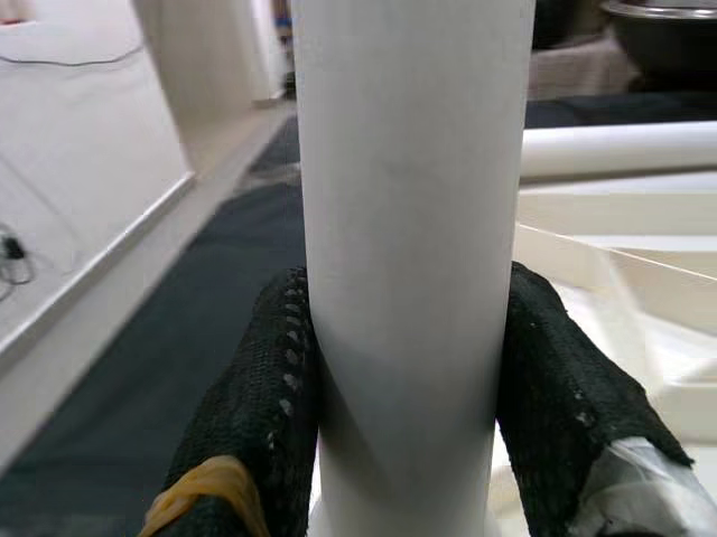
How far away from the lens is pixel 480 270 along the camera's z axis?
0.212 ft

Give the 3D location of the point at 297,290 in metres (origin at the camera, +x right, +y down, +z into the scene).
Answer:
(-0.011, 0.004, 0.082)

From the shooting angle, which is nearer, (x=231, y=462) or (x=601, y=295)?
(x=231, y=462)

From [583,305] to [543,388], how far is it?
0.256 meters

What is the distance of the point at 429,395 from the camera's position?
7.0 cm

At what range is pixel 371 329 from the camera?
0.067m

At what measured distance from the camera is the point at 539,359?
0.221 feet

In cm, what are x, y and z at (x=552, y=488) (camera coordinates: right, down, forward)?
(2.7, 3.0, 6.2)

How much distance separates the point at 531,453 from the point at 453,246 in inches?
1.34

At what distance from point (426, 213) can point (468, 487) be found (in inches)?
2.09

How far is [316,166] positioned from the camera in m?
0.064

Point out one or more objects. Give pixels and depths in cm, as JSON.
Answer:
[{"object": "white table leg", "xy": [409, 224], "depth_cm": 6.1}]

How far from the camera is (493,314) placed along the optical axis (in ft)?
0.227

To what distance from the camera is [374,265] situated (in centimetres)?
6.3

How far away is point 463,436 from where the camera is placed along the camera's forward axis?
7.5cm

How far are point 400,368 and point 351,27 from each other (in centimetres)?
4.7

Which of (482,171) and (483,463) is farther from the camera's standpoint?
(483,463)

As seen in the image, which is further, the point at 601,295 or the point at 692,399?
the point at 601,295
